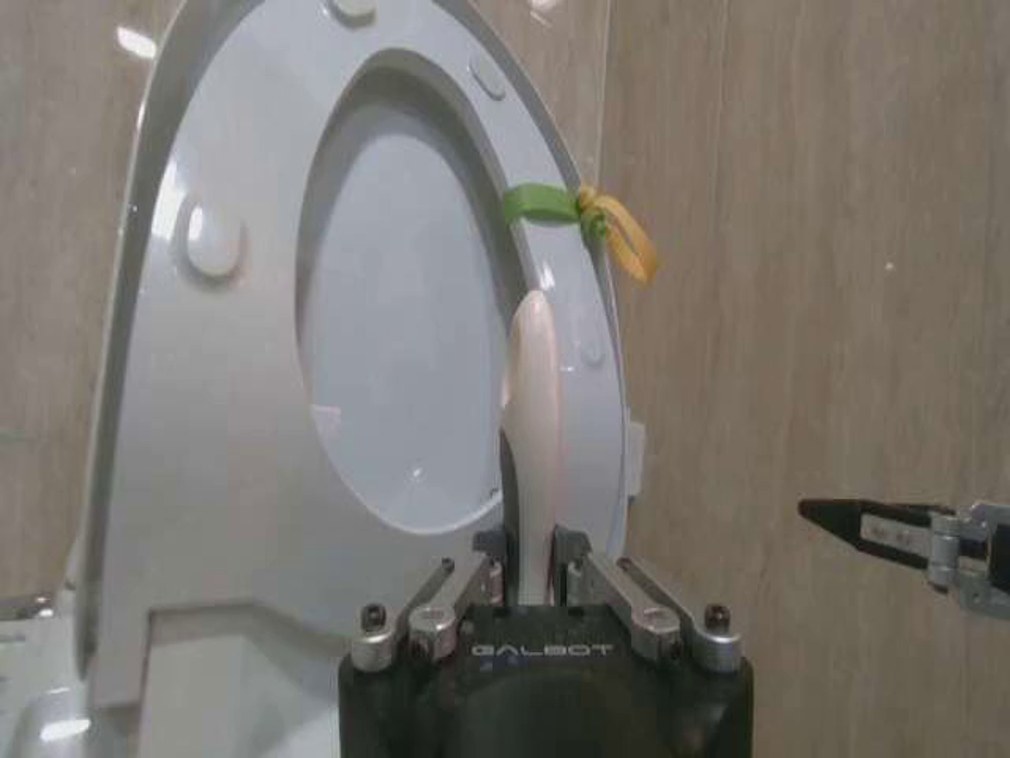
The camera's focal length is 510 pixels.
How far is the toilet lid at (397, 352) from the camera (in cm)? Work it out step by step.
Physical size ≈ 37.5 cm
Opposite edges: (108, 352), (616, 352)
Apparent size = 616 − 108 = 508 px
Depth = focal length × physical size / apparent size = 510 × 37.5 / 508 = 37.6 cm
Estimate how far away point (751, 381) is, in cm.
70.1
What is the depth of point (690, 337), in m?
0.786
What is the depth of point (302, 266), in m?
0.399
